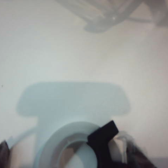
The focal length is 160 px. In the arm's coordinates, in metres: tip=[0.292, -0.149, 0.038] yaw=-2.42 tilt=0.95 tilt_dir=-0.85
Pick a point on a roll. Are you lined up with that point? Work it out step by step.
Roll: at (72, 147)
Spot straight below the gripper: (67, 148)
Error right in the picture ≈ 0.003 m
Error up in the picture ≈ 0.002 m
Picture right, in the arm's axes = (cos(yaw), sin(yaw)) = (cos(-2.42), sin(-2.42)) = (-0.751, -0.661)
Picture up, in the arm's axes = (-sin(yaw), cos(yaw)) = (0.661, -0.751)
Move = error right · picture right + error up · picture up = 0.003 · (-0.751, -0.661) + 0.002 · (0.661, -0.751) = (-0.001, -0.003) m
Goal = tip + move = (0.292, -0.149) + (-0.001, -0.003) = (0.291, -0.152) m
Length of the move = √((-0.001)² + (-0.003)²) = 0.003 m
Lined up (within 0.02 m)? 0.003 < 0.02, so yes
